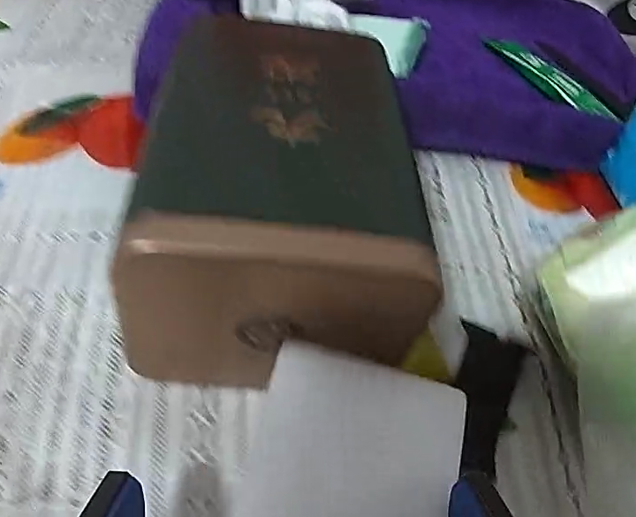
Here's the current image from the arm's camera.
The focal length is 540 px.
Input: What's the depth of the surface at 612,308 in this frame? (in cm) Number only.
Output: 15.1
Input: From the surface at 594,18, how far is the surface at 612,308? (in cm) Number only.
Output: 36.9
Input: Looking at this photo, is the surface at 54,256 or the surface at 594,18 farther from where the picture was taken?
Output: surface at 594,18
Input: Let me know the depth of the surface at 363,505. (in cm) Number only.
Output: 11.3
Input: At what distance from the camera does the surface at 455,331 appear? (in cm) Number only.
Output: 19.2
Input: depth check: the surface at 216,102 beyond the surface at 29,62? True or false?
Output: False.
